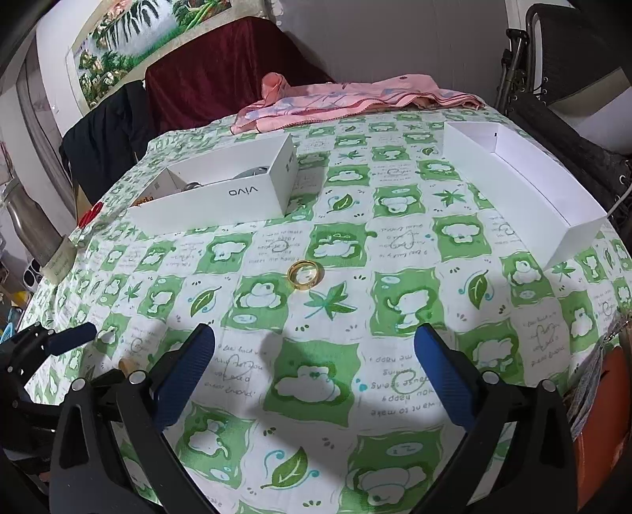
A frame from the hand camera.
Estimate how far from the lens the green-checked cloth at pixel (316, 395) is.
4.3 inches
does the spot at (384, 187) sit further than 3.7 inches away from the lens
yes
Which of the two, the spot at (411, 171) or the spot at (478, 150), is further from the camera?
the spot at (411, 171)
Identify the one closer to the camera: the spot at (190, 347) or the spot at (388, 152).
the spot at (190, 347)
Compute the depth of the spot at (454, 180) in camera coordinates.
8.0 inches
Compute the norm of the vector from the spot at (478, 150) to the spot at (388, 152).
4.5 inches
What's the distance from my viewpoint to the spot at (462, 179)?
7.9 inches
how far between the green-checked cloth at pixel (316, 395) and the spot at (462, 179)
9.0 inches
